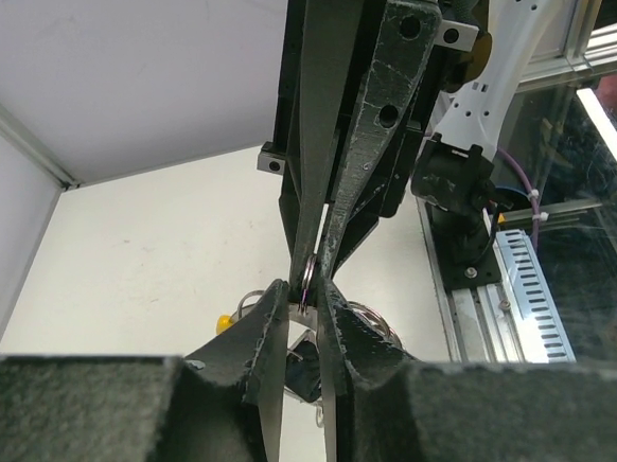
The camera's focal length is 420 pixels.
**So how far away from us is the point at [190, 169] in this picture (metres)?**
0.792 m

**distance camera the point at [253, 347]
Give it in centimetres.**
8.6 cm

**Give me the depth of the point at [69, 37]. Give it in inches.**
26.0 in

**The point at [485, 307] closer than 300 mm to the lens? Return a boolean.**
False

